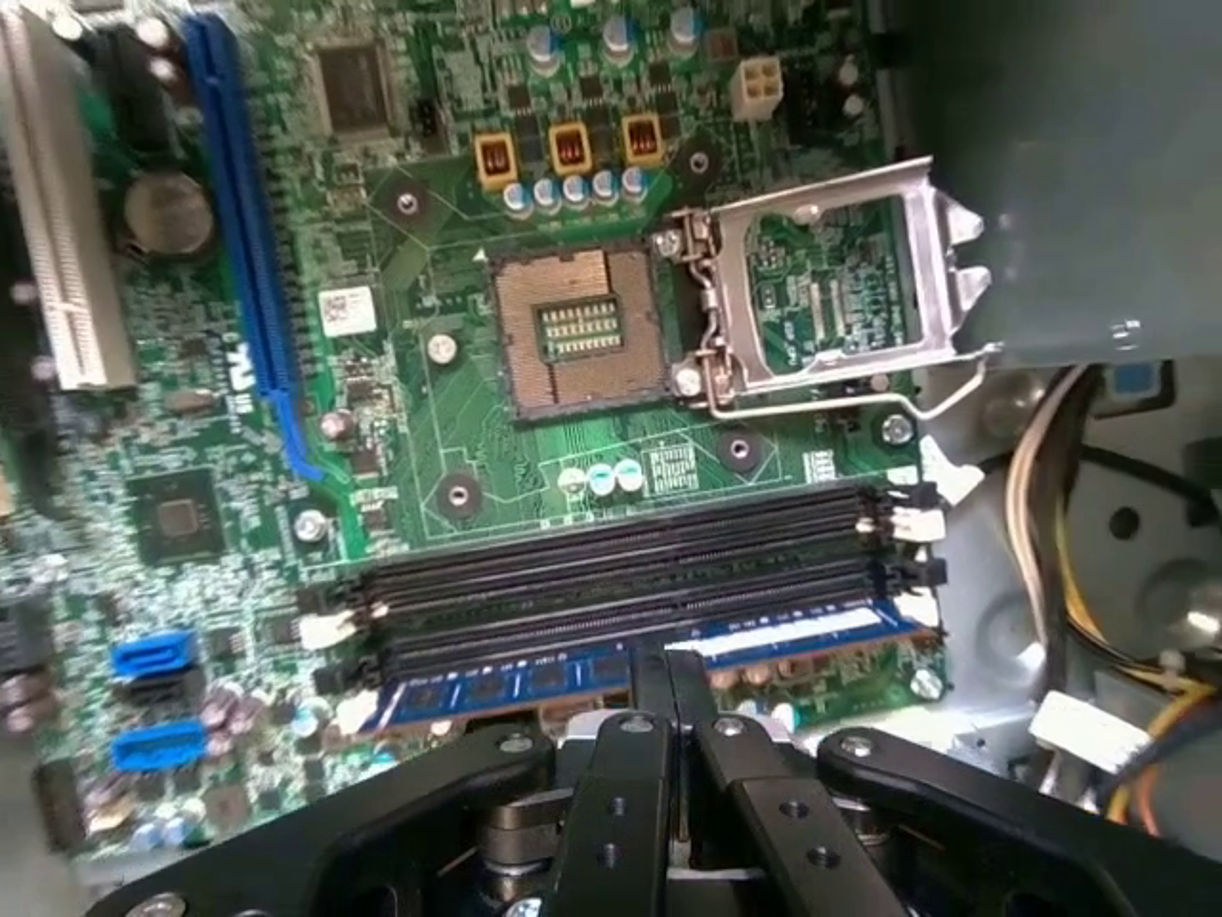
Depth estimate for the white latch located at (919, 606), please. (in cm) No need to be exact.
19 centimetres
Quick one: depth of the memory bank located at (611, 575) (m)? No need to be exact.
0.20 metres
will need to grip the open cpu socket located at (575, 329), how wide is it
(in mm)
40 millimetres
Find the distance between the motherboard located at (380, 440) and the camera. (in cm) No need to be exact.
19 centimetres
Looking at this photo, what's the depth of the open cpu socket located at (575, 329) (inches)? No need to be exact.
8 inches
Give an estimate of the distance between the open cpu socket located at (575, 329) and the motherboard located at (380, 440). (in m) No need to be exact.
0.06 metres
